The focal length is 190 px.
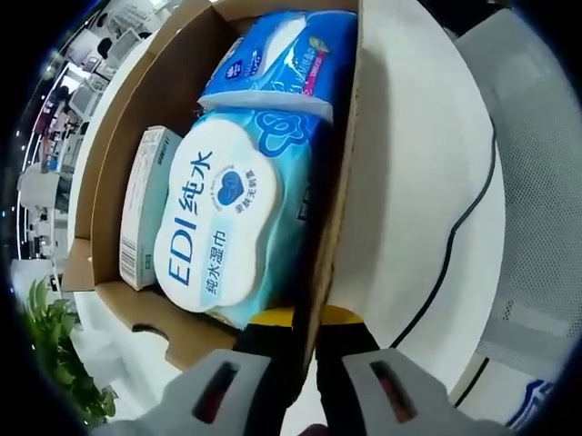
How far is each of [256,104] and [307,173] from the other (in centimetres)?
5.4

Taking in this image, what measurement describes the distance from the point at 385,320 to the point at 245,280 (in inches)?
4.37

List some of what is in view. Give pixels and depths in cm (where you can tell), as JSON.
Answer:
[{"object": "pale-blue wipes pack", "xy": [227, 218], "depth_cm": 8.1}, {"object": "open cardboard shoe box", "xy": [341, 182]}]

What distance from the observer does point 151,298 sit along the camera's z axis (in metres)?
0.087

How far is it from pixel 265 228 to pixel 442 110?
0.624 ft

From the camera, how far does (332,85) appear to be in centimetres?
9.0

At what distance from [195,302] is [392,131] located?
0.180 m

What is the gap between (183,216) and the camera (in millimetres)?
84

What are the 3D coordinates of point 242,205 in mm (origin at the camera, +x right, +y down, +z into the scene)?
(-26, -7, 80)

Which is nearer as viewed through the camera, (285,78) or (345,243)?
(285,78)

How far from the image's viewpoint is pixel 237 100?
95 millimetres

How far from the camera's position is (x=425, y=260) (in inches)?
4.80

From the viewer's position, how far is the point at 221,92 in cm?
9.4

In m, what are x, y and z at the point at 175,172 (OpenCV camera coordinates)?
(-0.070, -0.027, 0.087)

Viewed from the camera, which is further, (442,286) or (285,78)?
(442,286)

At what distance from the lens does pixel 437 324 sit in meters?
0.115

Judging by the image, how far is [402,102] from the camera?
13.1 centimetres
